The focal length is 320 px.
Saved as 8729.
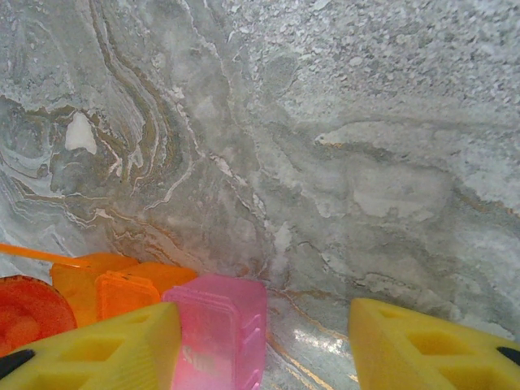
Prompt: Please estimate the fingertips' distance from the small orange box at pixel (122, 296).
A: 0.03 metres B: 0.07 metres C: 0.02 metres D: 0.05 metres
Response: D

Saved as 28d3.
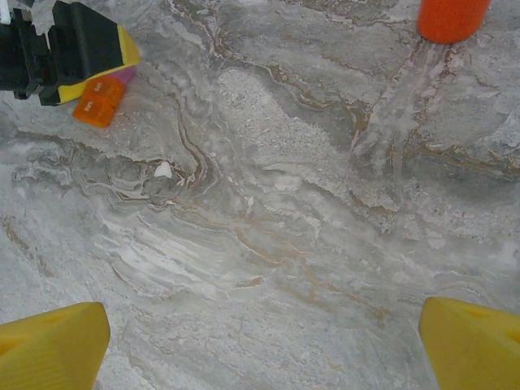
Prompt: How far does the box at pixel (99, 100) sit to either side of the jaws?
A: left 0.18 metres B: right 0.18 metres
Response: A

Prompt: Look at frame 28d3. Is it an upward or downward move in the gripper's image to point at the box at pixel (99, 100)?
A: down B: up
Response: B

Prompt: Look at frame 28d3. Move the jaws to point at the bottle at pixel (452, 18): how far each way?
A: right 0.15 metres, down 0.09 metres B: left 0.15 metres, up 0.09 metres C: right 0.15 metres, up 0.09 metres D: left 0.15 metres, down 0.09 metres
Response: C

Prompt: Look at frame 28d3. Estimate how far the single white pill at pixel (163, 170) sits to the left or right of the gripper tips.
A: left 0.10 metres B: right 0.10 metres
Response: A

